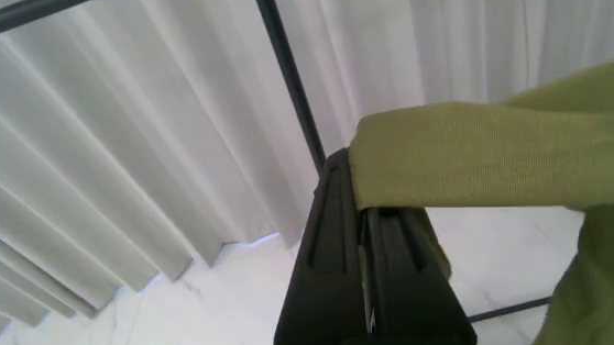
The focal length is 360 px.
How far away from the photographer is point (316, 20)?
3.317 feet

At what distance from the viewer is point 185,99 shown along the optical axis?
1.080m

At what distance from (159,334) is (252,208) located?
0.583 m

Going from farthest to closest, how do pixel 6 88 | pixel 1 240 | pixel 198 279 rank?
1. pixel 198 279
2. pixel 1 240
3. pixel 6 88

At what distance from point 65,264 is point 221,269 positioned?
1.853 ft

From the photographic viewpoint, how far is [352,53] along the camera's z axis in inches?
42.09

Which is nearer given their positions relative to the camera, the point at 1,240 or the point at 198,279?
the point at 1,240

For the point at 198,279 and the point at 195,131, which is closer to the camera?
the point at 195,131

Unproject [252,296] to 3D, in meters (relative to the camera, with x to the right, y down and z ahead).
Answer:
(-0.202, 0.466, 1.342)

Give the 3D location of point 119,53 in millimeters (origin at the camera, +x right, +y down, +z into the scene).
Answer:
(-503, -321, 969)

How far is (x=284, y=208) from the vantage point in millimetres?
1387

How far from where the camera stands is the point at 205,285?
1441 millimetres

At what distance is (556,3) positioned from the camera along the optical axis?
103.8 cm

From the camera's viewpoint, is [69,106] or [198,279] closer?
[69,106]

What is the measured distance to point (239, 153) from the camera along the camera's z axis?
119.0 centimetres

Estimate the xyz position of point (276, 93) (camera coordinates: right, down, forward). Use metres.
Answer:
(-0.094, -0.249, 1.136)

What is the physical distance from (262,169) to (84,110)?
561 millimetres

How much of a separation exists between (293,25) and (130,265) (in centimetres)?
110.8

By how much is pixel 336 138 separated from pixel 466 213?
585 mm

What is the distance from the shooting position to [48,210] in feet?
3.916

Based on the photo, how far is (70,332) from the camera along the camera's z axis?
1.457m

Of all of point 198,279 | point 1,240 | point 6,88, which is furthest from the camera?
point 198,279

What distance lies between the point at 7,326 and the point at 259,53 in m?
1.613
